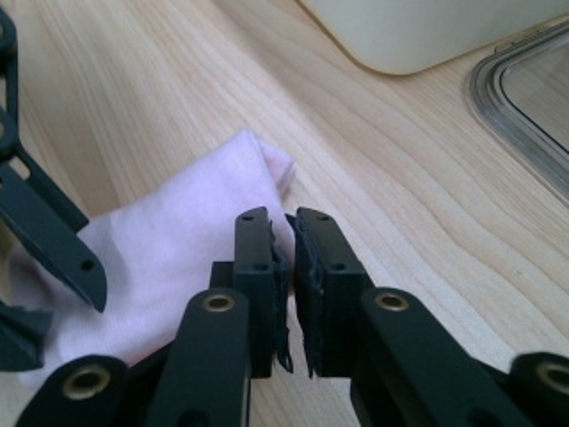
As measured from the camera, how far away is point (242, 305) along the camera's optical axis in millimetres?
61

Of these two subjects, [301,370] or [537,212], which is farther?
[537,212]

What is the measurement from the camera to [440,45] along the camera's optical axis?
0.585 feet

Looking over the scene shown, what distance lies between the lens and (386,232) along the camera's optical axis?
0.148 metres

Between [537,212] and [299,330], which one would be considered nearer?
[299,330]

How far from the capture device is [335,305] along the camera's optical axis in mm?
68

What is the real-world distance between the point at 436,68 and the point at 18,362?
0.204 m

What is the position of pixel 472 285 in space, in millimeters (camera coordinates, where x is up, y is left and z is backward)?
(-26, -66, -143)

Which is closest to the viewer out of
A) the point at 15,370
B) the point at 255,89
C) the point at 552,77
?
the point at 15,370

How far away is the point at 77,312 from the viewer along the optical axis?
9.5 centimetres

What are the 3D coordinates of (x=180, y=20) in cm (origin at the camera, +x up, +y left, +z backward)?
(9.7, 5.2, -18.9)

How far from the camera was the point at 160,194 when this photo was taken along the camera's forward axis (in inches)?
3.85

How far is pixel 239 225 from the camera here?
0.084 metres

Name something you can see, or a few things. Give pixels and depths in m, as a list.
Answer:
- cloth (178, 233): 0.094 m

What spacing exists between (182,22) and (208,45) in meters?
0.021

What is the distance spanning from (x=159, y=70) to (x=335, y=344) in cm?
15.0

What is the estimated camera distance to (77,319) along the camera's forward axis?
0.093 metres

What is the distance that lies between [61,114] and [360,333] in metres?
0.150
